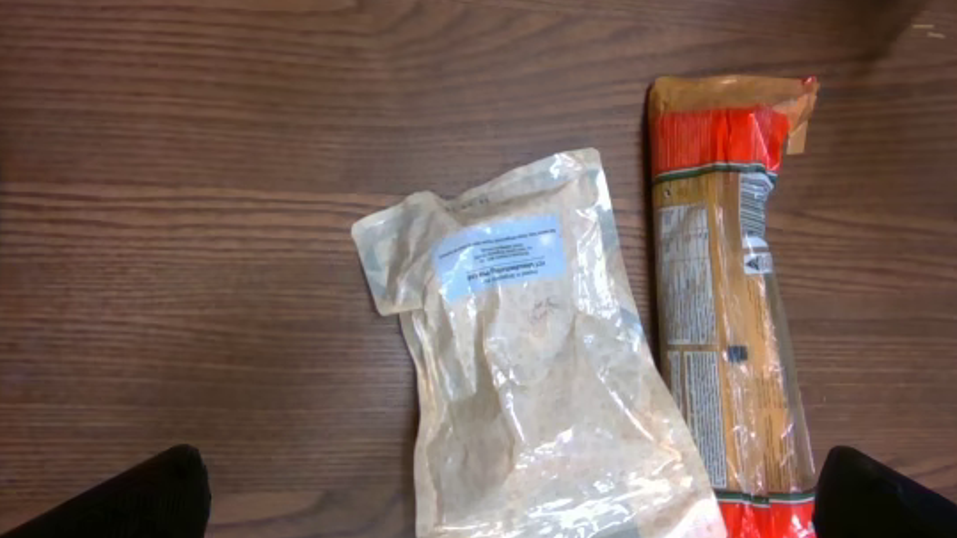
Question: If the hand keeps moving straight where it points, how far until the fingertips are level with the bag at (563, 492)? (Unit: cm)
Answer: Looks like 14.7 cm.

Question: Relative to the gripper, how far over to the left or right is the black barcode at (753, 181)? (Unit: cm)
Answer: For the black barcode at (753, 181): 13.6 cm right.

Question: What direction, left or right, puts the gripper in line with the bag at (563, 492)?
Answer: Looks like right.

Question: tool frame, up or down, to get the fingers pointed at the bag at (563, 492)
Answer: Shift down.

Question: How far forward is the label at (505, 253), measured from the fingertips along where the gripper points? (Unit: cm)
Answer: 21.0 cm or so.

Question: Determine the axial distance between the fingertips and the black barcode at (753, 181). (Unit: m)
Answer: 0.230 m along the approach axis.

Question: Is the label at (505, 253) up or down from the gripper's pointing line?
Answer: Move down.

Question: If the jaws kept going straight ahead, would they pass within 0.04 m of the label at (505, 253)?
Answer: No

